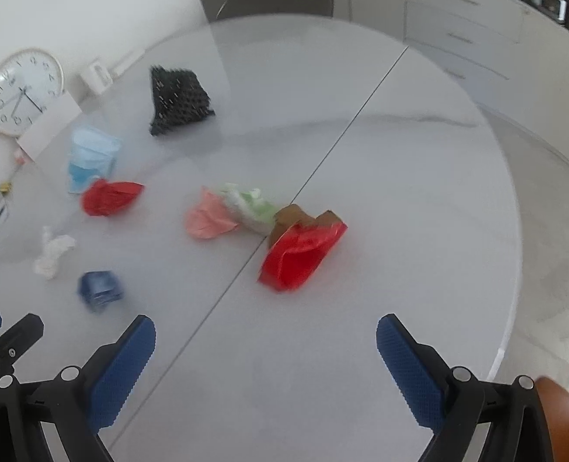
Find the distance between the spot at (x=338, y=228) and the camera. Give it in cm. 19.2 centimeters, roughly.
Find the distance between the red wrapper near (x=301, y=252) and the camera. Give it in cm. 18.3 centimeters, roughly.
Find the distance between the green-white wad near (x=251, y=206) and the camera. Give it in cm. 22.7 centimeters, roughly.
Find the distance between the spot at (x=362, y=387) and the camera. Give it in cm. 15.9 centimeters, roughly.
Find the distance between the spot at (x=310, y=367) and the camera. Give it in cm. 17.2 centimeters, roughly.
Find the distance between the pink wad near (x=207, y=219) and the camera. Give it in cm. 23.6 centimeters, roughly.
